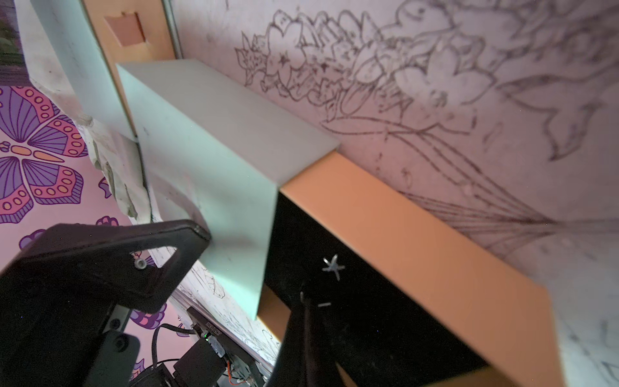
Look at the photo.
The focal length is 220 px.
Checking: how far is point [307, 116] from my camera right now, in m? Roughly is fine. 0.09 m
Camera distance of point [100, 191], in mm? 482 mm
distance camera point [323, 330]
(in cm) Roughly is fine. 8 cm
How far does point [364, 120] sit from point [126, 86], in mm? 99 mm
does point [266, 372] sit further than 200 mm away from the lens yes
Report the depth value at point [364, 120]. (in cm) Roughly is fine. 7 cm
